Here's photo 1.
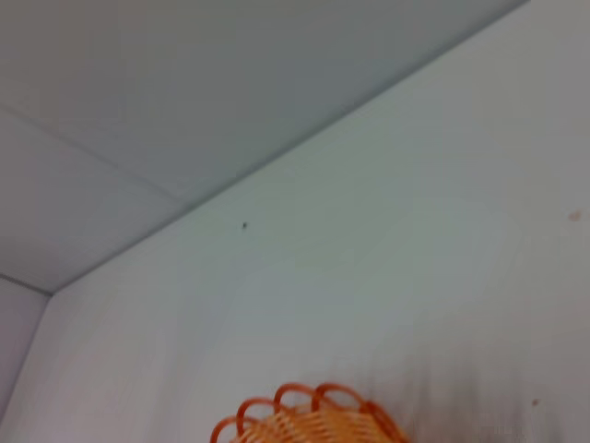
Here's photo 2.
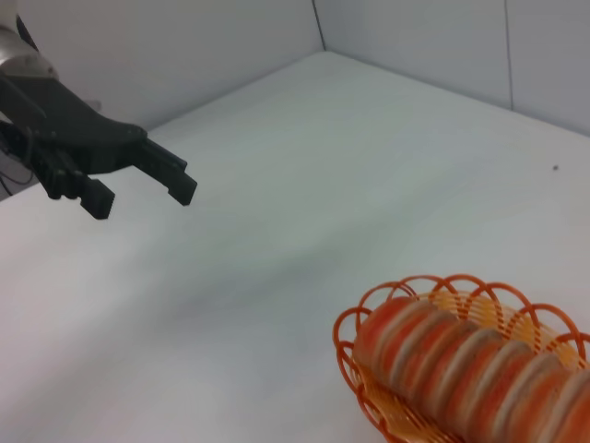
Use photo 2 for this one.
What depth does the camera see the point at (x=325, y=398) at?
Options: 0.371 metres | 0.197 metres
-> 0.371 metres
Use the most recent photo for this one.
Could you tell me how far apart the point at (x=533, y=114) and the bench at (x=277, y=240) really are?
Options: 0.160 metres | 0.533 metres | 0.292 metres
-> 0.292 metres
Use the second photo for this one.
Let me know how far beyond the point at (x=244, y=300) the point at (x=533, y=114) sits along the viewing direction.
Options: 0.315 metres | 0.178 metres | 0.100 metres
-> 0.100 metres
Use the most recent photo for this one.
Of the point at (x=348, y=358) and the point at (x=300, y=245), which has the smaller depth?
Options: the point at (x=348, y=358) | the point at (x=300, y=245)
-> the point at (x=348, y=358)
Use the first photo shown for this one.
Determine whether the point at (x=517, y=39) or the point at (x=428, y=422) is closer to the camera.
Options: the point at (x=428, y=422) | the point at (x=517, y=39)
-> the point at (x=428, y=422)
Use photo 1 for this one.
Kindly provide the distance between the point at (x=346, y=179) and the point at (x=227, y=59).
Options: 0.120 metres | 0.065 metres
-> 0.120 metres
